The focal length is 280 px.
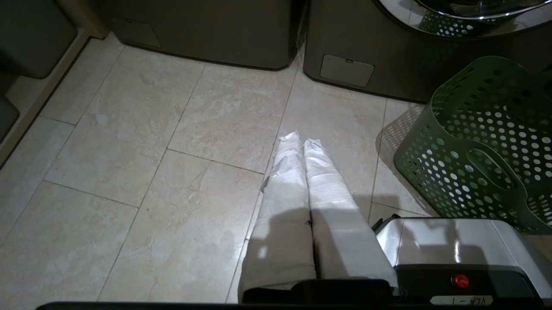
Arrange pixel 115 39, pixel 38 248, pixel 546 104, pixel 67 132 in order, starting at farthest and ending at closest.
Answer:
1. pixel 115 39
2. pixel 67 132
3. pixel 38 248
4. pixel 546 104

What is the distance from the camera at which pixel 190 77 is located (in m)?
1.035

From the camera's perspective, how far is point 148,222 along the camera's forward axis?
33.00 inches

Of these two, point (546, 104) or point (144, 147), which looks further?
point (144, 147)

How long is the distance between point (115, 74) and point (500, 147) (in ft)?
4.247

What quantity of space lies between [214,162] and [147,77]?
0.436 meters

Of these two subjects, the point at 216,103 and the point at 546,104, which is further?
the point at 216,103

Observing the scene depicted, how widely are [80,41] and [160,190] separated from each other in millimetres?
691

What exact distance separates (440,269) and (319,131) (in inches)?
21.00

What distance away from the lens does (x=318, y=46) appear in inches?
34.25

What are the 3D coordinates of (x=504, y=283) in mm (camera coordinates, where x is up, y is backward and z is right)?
(-260, -570, 476)

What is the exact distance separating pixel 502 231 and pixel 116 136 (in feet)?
3.658

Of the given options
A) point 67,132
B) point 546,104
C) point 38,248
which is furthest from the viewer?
point 67,132

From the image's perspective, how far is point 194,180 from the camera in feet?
2.909

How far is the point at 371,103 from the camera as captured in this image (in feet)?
3.249

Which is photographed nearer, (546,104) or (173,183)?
(546,104)

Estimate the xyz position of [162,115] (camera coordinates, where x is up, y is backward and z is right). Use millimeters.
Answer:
(150, -975, -392)

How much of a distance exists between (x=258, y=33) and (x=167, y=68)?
398mm

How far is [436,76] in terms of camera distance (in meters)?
0.851

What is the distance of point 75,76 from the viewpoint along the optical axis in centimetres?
103.7

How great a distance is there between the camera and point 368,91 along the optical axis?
1008mm

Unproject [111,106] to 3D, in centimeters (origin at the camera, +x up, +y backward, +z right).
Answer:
(18.2, -98.7, -58.2)

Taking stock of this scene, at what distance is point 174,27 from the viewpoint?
91.8cm
